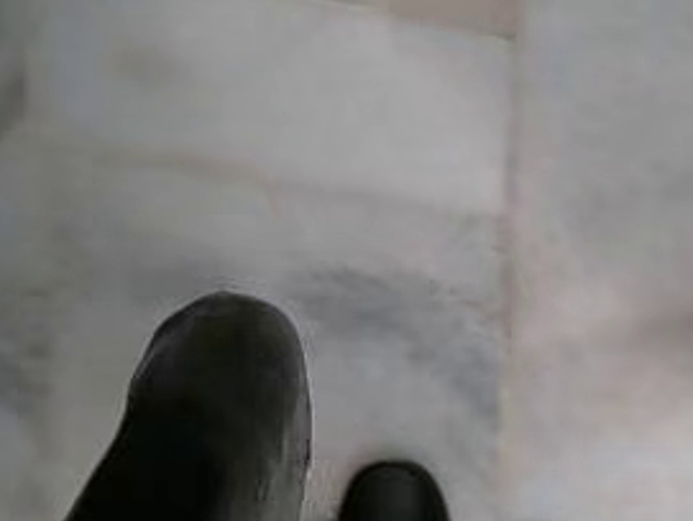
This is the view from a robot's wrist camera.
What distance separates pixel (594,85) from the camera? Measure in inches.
24.3
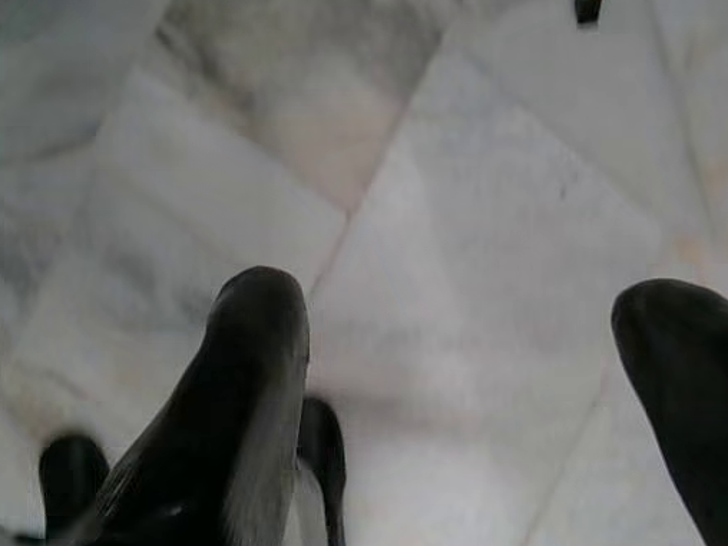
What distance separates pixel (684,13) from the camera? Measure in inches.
24.5
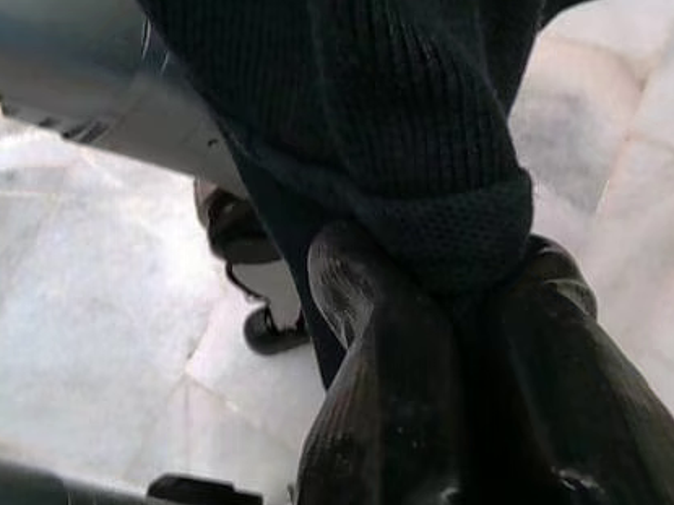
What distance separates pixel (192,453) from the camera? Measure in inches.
30.4
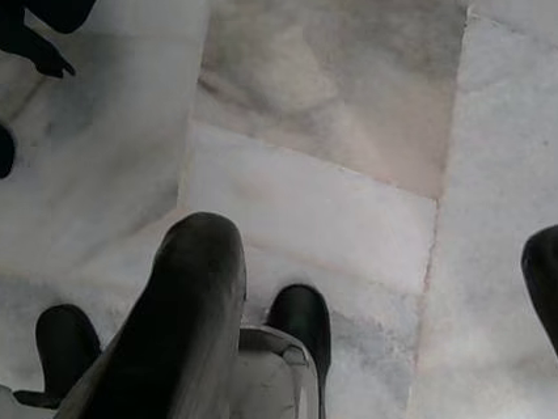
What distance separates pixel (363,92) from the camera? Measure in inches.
23.5
